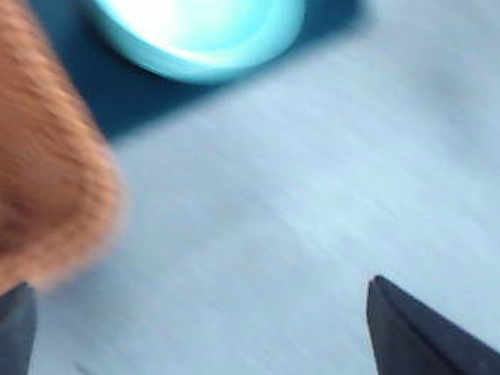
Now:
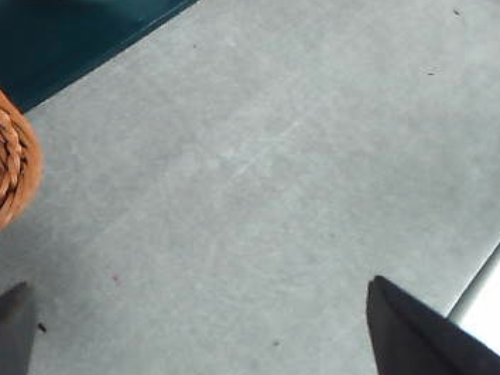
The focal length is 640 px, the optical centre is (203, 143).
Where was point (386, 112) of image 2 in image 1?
[462, 208]
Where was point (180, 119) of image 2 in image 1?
[252, 180]
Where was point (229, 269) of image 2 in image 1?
[276, 343]
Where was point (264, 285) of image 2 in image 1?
[309, 366]
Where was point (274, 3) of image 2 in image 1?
[364, 78]
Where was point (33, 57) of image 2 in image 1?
[122, 96]
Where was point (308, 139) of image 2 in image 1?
[377, 222]
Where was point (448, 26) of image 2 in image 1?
out of view
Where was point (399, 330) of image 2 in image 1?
on the gripper
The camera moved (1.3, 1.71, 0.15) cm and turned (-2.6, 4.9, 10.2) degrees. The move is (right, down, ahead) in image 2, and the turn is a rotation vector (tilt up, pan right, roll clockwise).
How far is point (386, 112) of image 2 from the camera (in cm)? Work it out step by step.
Same point in image 1: (462, 208)
Lens distortion: small
Corrected for the turn = (462, 208) rotated by (2.6, -4.9, -10.2) degrees = (405, 137)
Shift in y = 137 - 112 = 25 px
Pixels from centre = 137 - 143 = -6 px
Depth = (focal length * move down - pixels from centre * move ahead) / shift = (640 * 1.71 - (-6) * 0.15) / 25 = (1094.4 - (-0.9)) / 25 = 1095.3 / 25 = 43.8 cm
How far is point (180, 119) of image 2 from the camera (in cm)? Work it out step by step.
Same point in image 1: (252, 180)
Lens distortion: small
Corrected for the turn = (252, 180) rotated by (2.6, -4.9, -10.2) degrees = (201, 147)
Shift in y = 147 - 119 = 28 px
Pixels from centre = 147 - 143 = 4 px
Depth = (focal length * move down - pixels from centre * move ahead) / shift = (640 * 1.71 - 4 * 0.15) / 28 = (1094.4 - 0.6) / 28 = 1093.8 / 28 = 39.1 cm
